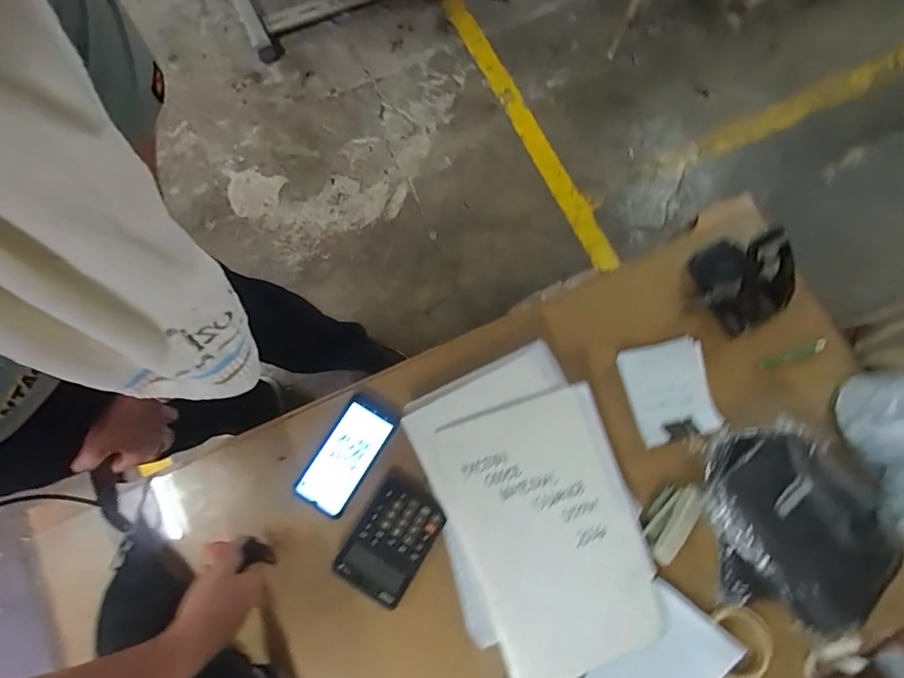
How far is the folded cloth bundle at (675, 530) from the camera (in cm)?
65.8
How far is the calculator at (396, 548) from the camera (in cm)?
63.7
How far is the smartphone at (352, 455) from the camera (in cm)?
66.8
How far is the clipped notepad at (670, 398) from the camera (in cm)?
71.2
